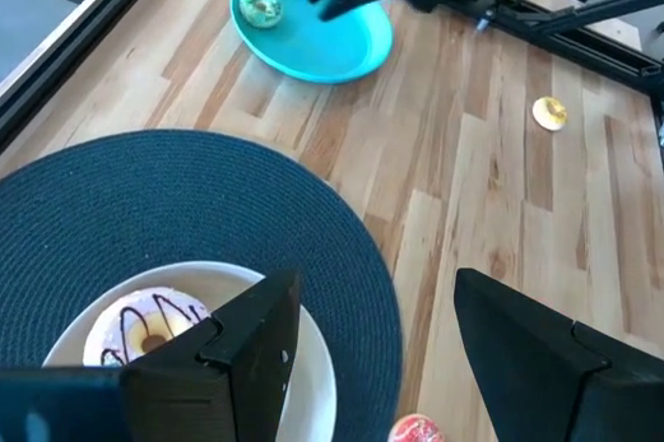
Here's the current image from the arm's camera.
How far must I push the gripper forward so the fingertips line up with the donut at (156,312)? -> 6.2 in
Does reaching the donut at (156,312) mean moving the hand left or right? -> left
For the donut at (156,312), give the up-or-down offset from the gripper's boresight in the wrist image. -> down 4.4 in
